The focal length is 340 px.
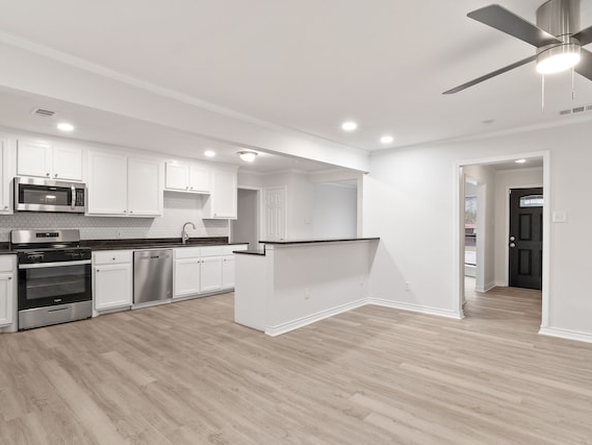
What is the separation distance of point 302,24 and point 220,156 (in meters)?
4.01

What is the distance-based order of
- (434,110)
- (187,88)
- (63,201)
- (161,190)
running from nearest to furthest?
(187,88) → (434,110) → (63,201) → (161,190)

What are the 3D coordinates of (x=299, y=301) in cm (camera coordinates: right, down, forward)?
(4, 99, 429)

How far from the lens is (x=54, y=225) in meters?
4.84

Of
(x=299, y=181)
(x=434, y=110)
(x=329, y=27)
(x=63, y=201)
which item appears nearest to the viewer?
(x=329, y=27)

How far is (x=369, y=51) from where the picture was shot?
2392mm

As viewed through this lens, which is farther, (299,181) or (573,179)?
(299,181)

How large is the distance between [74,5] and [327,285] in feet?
12.8

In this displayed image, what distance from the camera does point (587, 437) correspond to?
207 cm

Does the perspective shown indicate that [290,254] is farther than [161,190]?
No

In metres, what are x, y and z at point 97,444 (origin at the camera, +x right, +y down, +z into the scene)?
(-1.15, 1.29, 1.99)

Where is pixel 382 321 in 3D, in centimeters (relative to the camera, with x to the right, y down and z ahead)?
(114, 130, 451)

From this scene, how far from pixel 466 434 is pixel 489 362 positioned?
4.33 ft

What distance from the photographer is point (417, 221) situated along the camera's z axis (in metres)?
5.05

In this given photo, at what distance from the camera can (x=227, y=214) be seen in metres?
6.66

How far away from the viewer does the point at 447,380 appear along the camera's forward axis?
2.80 meters

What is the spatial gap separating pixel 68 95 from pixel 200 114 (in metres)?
1.11

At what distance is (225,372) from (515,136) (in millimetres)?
4307

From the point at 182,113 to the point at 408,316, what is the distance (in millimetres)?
3848

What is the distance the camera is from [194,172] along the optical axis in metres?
6.09

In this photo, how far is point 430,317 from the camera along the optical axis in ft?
15.5

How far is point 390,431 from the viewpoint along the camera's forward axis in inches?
83.3
